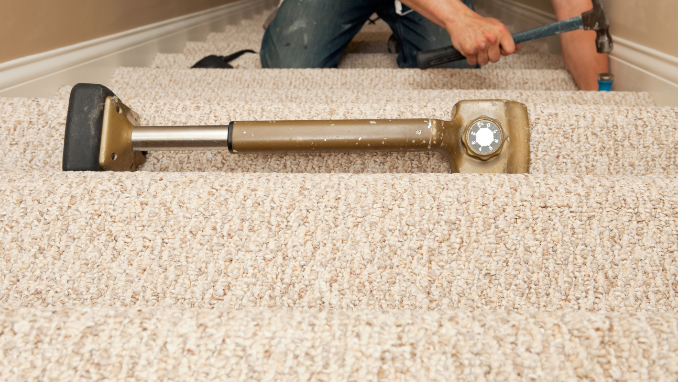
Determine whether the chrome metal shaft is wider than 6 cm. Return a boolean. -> false
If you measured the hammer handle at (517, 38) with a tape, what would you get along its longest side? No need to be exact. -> 28 cm
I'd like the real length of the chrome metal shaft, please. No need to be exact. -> 11 cm
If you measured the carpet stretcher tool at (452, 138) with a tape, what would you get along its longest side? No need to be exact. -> 50 cm
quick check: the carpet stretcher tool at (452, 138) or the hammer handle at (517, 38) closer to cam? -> the carpet stretcher tool
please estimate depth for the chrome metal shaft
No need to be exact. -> 48 cm
